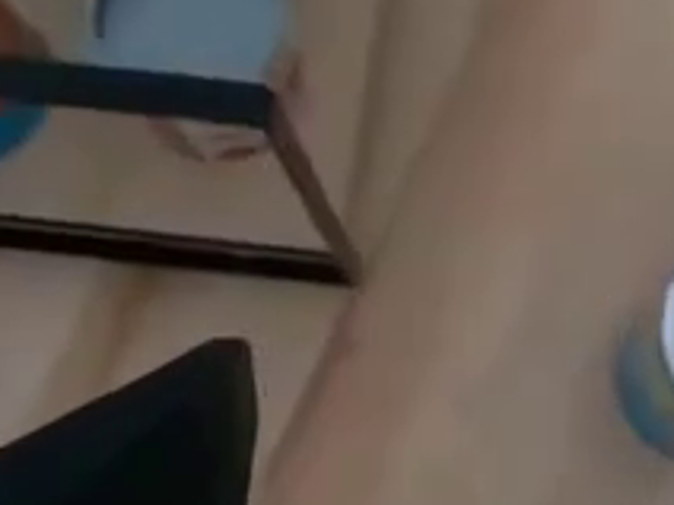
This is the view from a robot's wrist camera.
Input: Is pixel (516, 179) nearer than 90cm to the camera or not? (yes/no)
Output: Yes
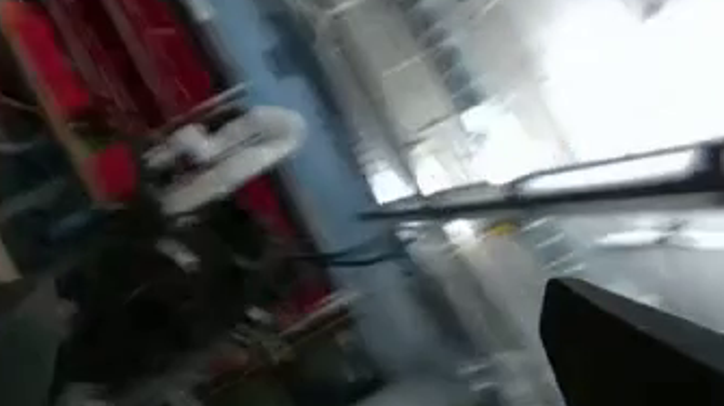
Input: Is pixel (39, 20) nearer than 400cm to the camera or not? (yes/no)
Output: Yes
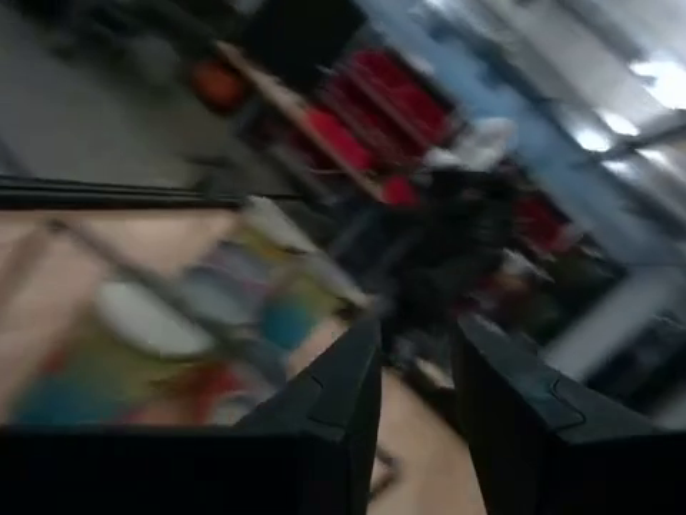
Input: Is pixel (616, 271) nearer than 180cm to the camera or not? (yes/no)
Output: No
